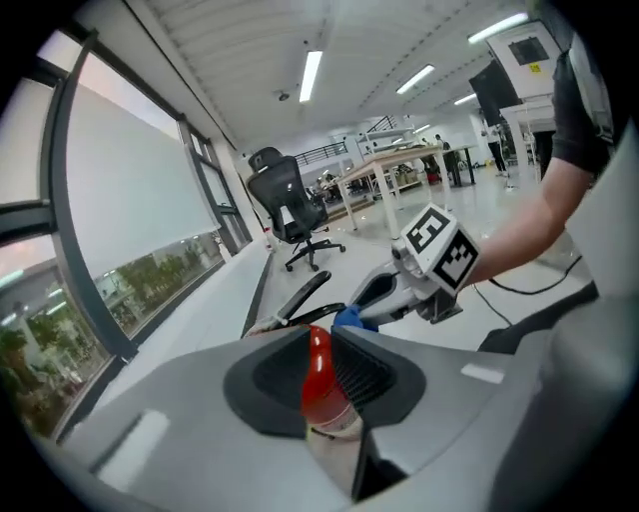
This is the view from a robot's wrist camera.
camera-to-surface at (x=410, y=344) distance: 0.06m
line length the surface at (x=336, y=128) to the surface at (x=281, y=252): 4.45m
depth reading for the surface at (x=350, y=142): 4.16m
